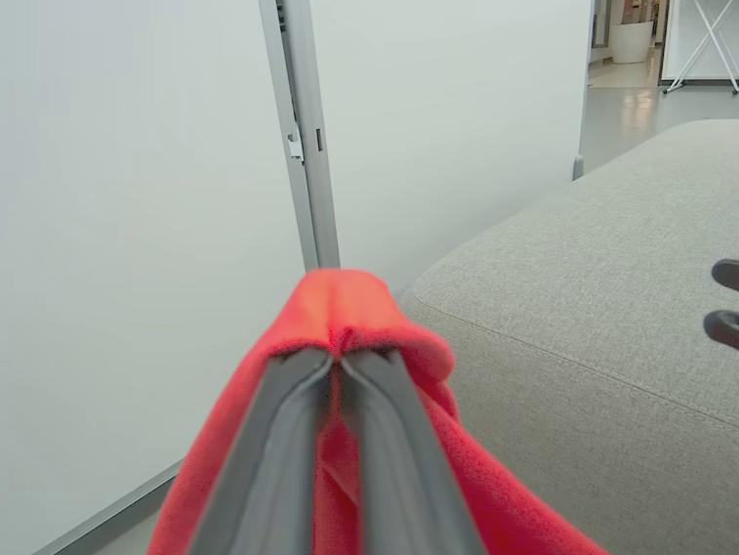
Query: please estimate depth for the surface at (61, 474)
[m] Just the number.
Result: 0.581
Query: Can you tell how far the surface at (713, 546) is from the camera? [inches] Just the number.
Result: 15.3
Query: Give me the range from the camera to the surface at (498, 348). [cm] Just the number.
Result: 50.7
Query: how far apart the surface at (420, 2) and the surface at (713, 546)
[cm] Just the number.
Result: 83.9
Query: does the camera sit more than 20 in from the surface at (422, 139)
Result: Yes
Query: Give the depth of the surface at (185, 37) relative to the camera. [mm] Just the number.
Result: 563
